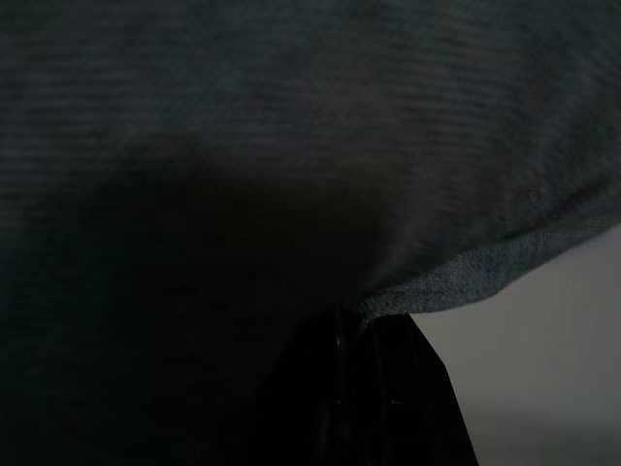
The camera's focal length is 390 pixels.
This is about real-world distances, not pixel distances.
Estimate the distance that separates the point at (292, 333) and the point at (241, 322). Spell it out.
One centimetre
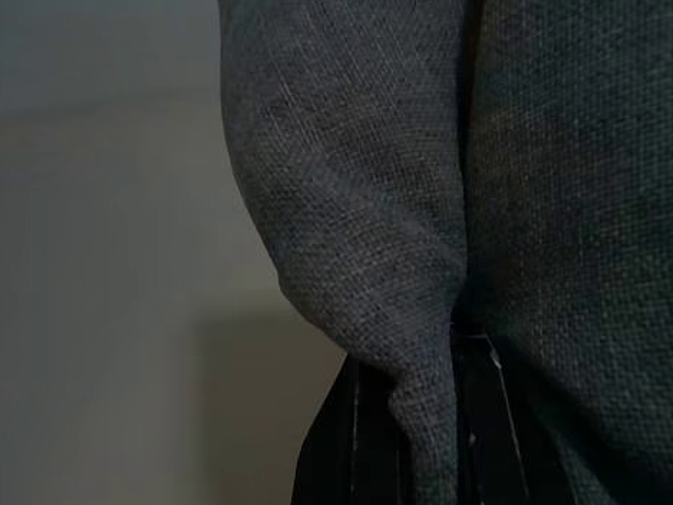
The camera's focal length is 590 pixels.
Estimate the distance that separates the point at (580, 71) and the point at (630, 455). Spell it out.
Five centimetres
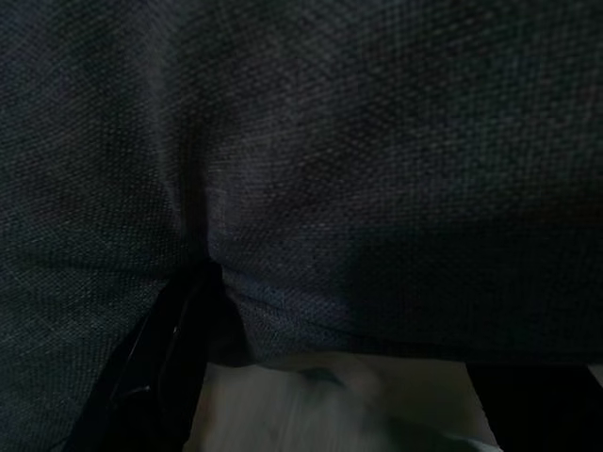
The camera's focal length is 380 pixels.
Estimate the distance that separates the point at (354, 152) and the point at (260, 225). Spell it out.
Two centimetres
